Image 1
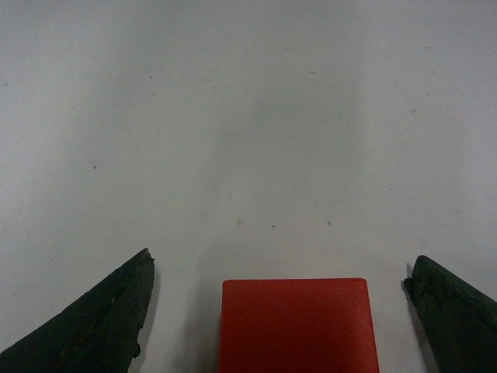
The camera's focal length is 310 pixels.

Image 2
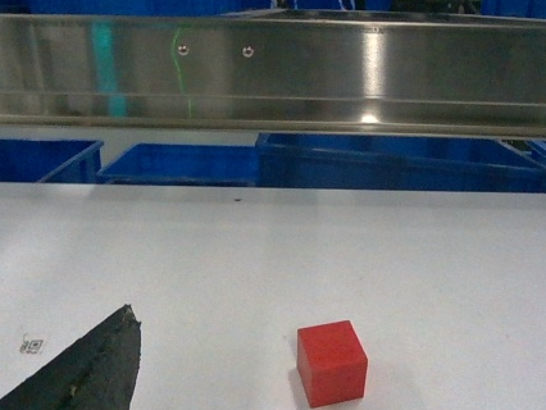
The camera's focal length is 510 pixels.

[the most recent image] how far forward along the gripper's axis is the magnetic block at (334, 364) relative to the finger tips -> 14.0 cm.
